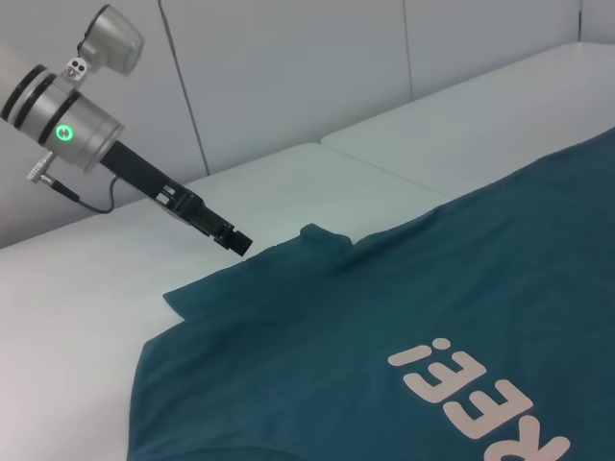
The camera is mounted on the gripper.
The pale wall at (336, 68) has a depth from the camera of 94.2 centimetres.
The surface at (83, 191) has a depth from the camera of 83.4 centimetres.
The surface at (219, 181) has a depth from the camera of 85.9 centimetres.
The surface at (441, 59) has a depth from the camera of 102.8 centimetres.
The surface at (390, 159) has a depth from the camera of 80.7 centimetres.
